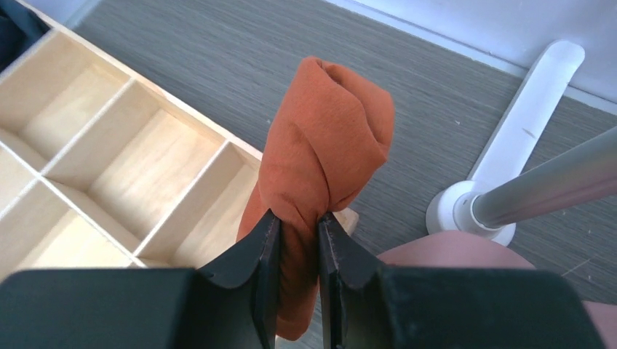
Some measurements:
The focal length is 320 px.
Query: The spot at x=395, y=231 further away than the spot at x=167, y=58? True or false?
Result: false
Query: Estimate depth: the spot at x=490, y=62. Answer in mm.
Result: 299 mm, roughly.
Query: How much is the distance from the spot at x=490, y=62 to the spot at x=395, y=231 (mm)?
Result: ~192 mm
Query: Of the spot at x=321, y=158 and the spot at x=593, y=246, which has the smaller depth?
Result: The spot at x=321, y=158, I think.
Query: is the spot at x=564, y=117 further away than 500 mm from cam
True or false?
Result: false
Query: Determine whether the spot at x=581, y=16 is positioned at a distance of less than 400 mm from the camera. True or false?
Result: true
